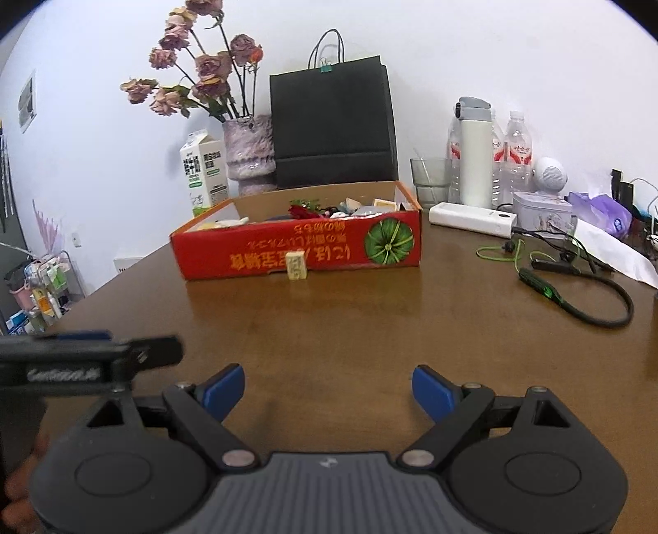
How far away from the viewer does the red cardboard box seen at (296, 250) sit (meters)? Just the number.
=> 0.362
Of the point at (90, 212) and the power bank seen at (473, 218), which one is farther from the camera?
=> point at (90, 212)
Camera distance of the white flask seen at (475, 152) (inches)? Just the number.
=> 17.9
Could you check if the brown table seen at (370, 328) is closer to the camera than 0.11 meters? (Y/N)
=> N
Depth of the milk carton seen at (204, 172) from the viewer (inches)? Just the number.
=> 23.5
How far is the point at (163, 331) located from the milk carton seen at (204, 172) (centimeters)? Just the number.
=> 44.4
